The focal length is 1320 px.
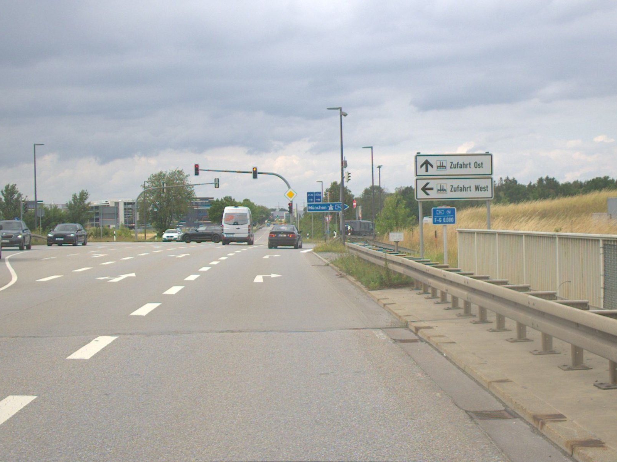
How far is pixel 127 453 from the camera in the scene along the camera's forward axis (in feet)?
28.0

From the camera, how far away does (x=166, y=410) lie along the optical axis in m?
10.3

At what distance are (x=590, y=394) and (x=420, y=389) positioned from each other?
173cm

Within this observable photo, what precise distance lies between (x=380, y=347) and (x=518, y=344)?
5.48 ft

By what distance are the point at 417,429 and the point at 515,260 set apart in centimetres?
1156

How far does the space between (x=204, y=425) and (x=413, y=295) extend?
15413 mm

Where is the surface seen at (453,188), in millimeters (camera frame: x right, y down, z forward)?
(3174, -928, 28950)

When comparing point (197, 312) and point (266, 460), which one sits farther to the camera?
point (197, 312)

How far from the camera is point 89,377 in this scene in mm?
12593

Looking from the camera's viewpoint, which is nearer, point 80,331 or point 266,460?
point 266,460

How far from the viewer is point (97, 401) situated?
1093 cm

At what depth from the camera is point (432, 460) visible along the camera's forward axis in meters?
8.32

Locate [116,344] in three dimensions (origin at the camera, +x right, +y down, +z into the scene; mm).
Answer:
(-2329, 1367, 15999)

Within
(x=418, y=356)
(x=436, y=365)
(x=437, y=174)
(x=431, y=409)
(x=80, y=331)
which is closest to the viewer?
(x=431, y=409)

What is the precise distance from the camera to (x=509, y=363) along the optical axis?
1297cm

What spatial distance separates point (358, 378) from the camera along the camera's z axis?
12.5 m

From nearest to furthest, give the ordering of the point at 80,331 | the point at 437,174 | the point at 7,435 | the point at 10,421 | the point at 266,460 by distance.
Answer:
the point at 266,460 → the point at 7,435 → the point at 10,421 → the point at 80,331 → the point at 437,174

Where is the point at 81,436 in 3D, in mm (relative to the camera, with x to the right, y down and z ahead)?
(-1592, 1433, 9264)

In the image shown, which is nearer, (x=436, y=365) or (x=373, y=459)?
(x=373, y=459)

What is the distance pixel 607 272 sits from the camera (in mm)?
14738

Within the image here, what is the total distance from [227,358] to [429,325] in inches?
173

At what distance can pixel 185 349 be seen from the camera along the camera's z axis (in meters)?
15.6

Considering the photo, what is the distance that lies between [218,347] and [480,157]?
14589 millimetres
